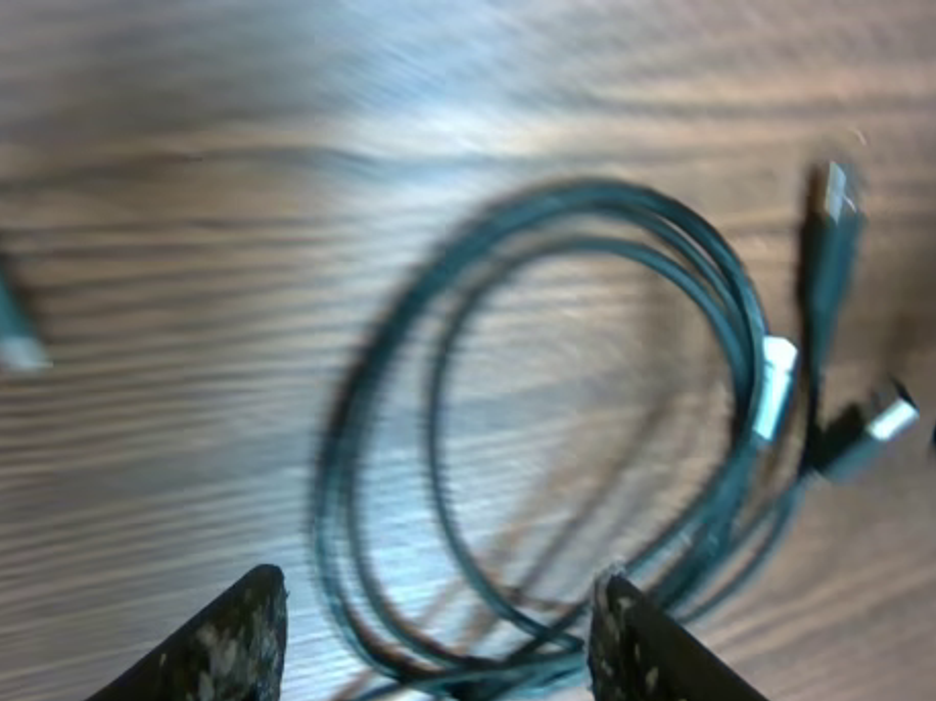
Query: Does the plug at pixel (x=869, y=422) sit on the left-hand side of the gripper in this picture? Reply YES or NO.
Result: NO
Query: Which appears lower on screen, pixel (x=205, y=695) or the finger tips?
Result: Pixel (x=205, y=695)
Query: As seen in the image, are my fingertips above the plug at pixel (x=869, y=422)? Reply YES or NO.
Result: NO
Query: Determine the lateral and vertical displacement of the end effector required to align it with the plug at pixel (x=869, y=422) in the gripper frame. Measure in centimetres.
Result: Right 13.0 cm and down 3.1 cm
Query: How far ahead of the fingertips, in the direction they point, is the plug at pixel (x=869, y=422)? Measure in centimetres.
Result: Approximately 10.5 cm
